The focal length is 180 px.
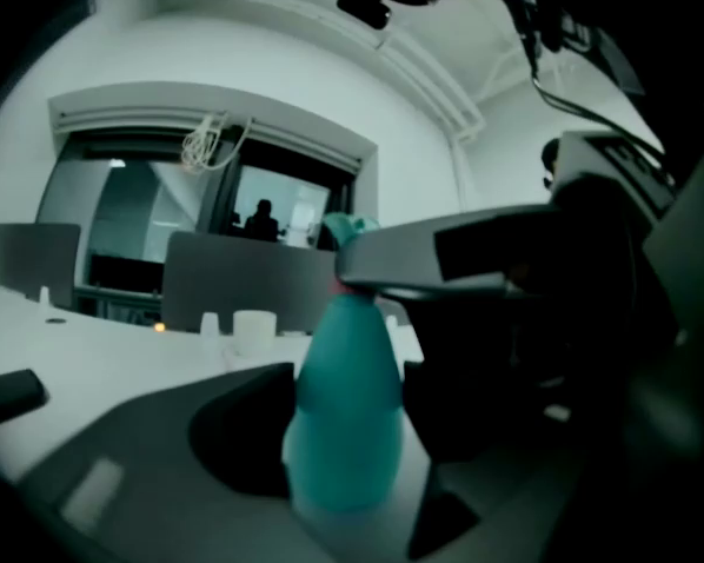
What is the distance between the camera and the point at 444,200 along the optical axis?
131.6 centimetres

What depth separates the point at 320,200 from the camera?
1.17m

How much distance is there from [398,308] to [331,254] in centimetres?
31.6

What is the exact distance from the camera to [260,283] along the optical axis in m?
0.42

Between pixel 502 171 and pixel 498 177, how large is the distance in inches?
2.92

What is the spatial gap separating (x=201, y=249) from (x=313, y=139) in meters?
0.90

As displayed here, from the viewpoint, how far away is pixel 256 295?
41.1 cm

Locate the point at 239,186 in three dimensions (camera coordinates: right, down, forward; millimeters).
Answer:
(-671, -566, 877)

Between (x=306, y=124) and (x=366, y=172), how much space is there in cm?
44.0

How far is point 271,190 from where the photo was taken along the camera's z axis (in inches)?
38.78

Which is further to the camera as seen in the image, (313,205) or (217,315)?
(313,205)

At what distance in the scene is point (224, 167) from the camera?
0.66 metres

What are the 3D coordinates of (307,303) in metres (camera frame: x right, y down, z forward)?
(-0.120, 0.060, 0.475)

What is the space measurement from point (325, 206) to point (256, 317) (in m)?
1.08

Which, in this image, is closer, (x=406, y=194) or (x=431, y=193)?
(x=406, y=194)

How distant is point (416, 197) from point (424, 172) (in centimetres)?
31.5

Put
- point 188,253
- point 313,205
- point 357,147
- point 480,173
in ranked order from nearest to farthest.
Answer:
1. point 188,253
2. point 357,147
3. point 313,205
4. point 480,173

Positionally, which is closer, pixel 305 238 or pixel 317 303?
pixel 317 303

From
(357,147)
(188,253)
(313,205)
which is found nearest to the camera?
(188,253)

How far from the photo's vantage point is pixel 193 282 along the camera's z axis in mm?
340

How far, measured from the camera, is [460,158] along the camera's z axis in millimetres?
1493

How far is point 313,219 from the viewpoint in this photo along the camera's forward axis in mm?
1144

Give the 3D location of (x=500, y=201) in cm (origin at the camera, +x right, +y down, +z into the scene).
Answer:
(146.3, -77.1, 136.0)
